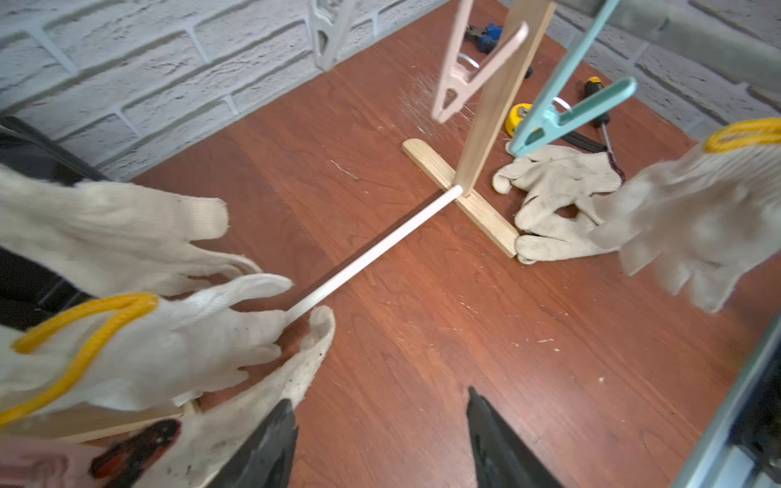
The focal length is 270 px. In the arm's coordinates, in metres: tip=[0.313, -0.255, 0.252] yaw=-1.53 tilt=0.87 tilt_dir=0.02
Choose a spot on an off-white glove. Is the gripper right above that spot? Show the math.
Off-white glove: pixel (559, 175)
Going straight down, the gripper lands at: (379, 386)
Gap right in the image ≈ 0.261 m
Gap up in the image ≈ 0.263 m
Image right, in the arm's axes = (cos(yaw), sin(yaw)) = (cos(-1.53), sin(-1.53)) = (0.041, -0.999)
Image up, in the arm's axes = (-sin(yaw), cos(yaw)) = (0.999, 0.041)
Move = gap right × image right + gap up × image up = 0.261 × (0.041, -0.999) + 0.263 × (0.999, 0.041) = (0.273, -0.250) m
Target = tip + move = (0.313, -0.255) + (0.273, -0.250) = (0.586, -0.505) m
Length of the move = √(0.273² + (-0.250)²) = 0.370 m
Lined up (within 0.02 m)? 0.370 ≥ 0.02, so no
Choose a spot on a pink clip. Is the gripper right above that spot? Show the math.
Pink clip: pixel (459, 80)
Going straight down, the gripper lands at: (379, 386)
Gap right in the image ≈ 0.043 m
Gap up in the image ≈ 0.153 m
Image right, in the arm's axes = (cos(yaw), sin(yaw)) = (cos(-1.53), sin(-1.53)) = (0.041, -0.999)
Image up, in the arm's axes = (-sin(yaw), cos(yaw)) = (0.999, 0.041)
Move = gap right × image right + gap up × image up = 0.043 × (0.041, -0.999) + 0.153 × (0.999, 0.041) = (0.155, -0.037) m
Target = tip + move = (0.313, -0.255) + (0.155, -0.037) = (0.468, -0.292) m
Length of the move = √(0.155² + (-0.037)²) = 0.159 m
Lined up (within 0.02 m)? 0.159 ≥ 0.02, so no
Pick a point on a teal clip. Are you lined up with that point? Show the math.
Teal clip: pixel (546, 124)
Going straight down, the gripper lands at: (379, 386)
Gap right in the image ≈ 0.088 m
Gap up in the image ≈ 0.128 m
Image right, in the arm's axes = (cos(yaw), sin(yaw)) = (cos(-1.53), sin(-1.53)) = (0.041, -0.999)
Image up, in the arm's axes = (-sin(yaw), cos(yaw)) = (0.999, 0.041)
Move = gap right × image right + gap up × image up = 0.088 × (0.041, -0.999) + 0.128 × (0.999, 0.041) = (0.131, -0.083) m
Target = tip + move = (0.313, -0.255) + (0.131, -0.083) = (0.444, -0.338) m
Length of the move = √(0.131² + (-0.083)²) = 0.155 m
Lined up (within 0.02 m)? 0.155 ≥ 0.02, so no
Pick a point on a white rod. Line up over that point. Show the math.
White rod: pixel (313, 299)
Going straight down, the gripper lands at: (379, 386)
Gap right in the image ≈ -0.080 m
Gap up in the image ≈ 0.090 m
Image right, in the arm's axes = (cos(yaw), sin(yaw)) = (cos(-1.53), sin(-1.53)) = (0.041, -0.999)
Image up, in the arm's axes = (-sin(yaw), cos(yaw)) = (0.999, 0.041)
Move = gap right × image right + gap up × image up = -0.080 × (0.041, -0.999) + 0.090 × (0.999, 0.041) = (0.087, 0.084) m
Target = tip + move = (0.313, -0.255) + (0.087, 0.084) = (0.400, -0.171) m
Length of the move = √(0.087² + 0.084²) = 0.121 m
Lined up to begin with (within 0.02 m)? 0.121 ≥ 0.02, so no
